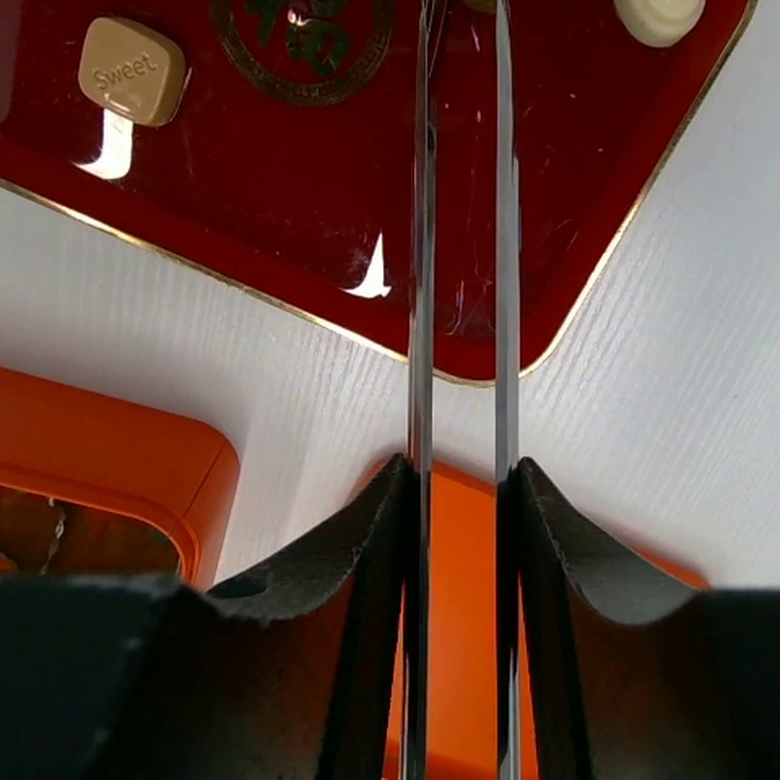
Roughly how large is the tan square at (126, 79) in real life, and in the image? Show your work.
Physical span ~ 2.6 cm
Edge pixels: (112, 111), (151, 29)
Apparent span = sqrt((151 - 112)**2 + (111 - 29)**2) = 91 px
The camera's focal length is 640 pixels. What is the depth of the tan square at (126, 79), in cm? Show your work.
Distance = focal length * physical span / apparent span = 640 * 2.6 / 91 = 18.3 cm
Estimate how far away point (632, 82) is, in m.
0.20
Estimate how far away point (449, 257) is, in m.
0.23
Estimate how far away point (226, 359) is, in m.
0.24
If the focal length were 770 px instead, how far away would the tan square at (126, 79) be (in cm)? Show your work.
Distance = focal length * physical span / apparent span = 770 * 2.6 / 91 = 22.0 cm
